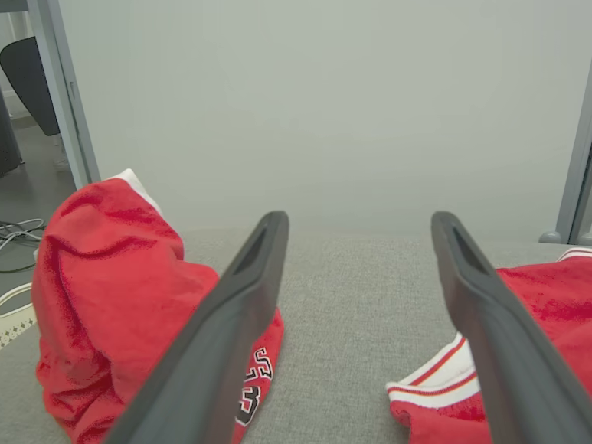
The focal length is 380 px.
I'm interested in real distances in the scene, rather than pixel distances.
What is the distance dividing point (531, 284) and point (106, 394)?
0.31 m

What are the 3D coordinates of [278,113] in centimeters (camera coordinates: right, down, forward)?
(-3.3, -21.2, 74.6)

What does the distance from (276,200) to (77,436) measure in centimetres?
63.7

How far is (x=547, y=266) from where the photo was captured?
288 millimetres

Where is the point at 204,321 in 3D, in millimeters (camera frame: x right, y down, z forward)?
(-17, 18, 76)

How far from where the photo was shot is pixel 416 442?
0.19 m

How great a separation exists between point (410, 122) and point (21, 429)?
631 millimetres

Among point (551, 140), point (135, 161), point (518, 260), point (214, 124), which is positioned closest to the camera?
point (518, 260)

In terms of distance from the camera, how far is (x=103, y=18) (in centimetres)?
77.6

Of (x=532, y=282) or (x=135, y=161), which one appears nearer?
(x=532, y=282)

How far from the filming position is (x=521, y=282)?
29.5cm

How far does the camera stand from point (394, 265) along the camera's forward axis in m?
0.39

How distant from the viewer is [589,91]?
1.763 ft

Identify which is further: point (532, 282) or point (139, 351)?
point (532, 282)

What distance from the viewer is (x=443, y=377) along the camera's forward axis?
0.776ft

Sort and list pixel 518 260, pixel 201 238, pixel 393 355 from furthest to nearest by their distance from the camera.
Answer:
pixel 201 238
pixel 518 260
pixel 393 355

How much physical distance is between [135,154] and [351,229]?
50.8 centimetres

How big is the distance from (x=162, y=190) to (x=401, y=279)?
2.302 ft

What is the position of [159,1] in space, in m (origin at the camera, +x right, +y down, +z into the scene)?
(-0.251, -0.410, 0.723)

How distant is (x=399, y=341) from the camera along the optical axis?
0.934ft

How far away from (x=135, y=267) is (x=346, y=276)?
19.8 centimetres

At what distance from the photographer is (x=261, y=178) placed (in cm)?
82.5

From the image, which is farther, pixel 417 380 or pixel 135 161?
pixel 135 161
